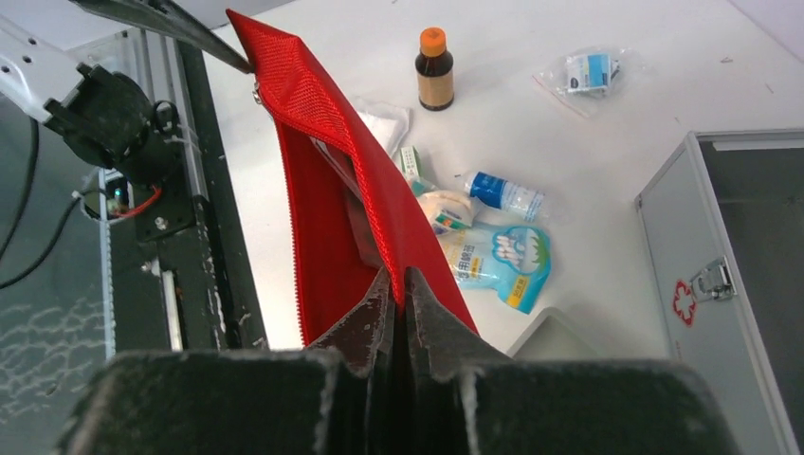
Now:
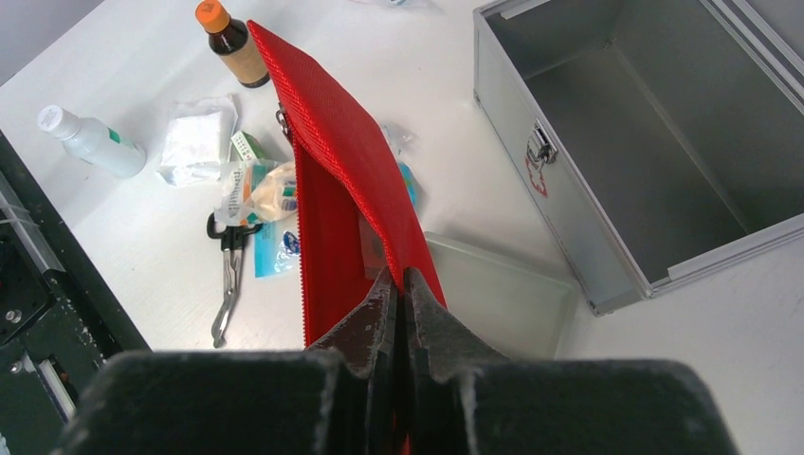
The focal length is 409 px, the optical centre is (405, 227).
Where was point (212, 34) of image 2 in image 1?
[424, 56]
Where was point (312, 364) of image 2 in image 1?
on the gripper
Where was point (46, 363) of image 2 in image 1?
[169, 273]
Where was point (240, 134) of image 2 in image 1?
[410, 148]
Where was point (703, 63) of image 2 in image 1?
out of view
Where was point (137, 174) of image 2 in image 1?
hidden
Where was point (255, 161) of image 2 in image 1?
[416, 178]
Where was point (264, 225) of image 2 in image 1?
hidden
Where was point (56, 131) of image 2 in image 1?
hidden
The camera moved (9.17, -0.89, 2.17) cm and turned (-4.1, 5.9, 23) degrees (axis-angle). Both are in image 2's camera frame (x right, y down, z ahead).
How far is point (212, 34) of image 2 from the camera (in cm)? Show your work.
In image 1: (424, 56)
Lens distortion: small
Corrected for the turn = (424, 56) rotated by (4.1, -5.9, -23) degrees = (306, 34)
Shift in x = 306 - 212 = 94 px
Pixels from centre = 306 - 405 = -99 px
Depth = (focal length × move right - pixels from centre × move ahead) / shift = (409 × 9.17 - (-99) × 2.17) / 94 = (3750.53 - (-214.83)) / 94 = 3965.36 / 94 = 42.2 cm
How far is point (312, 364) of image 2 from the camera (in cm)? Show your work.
In image 1: it moves with the camera, so can't triangulate
Depth ≈ 3.4 cm
